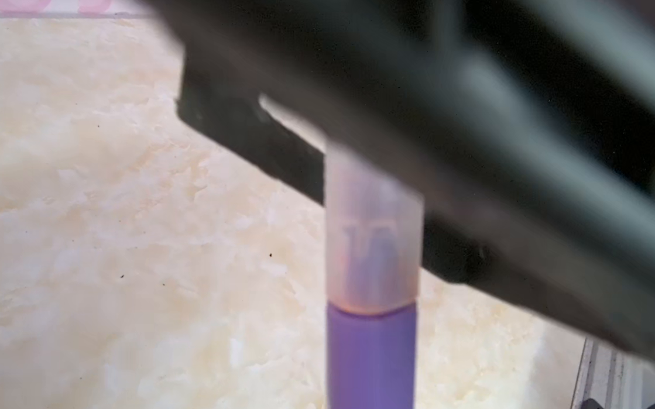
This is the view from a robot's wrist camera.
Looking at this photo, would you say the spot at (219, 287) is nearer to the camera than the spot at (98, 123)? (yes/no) yes
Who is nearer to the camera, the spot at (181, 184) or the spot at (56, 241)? the spot at (56, 241)
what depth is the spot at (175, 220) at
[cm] 37.6 centimetres
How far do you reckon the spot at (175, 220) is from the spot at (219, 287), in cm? 7.6 centimetres
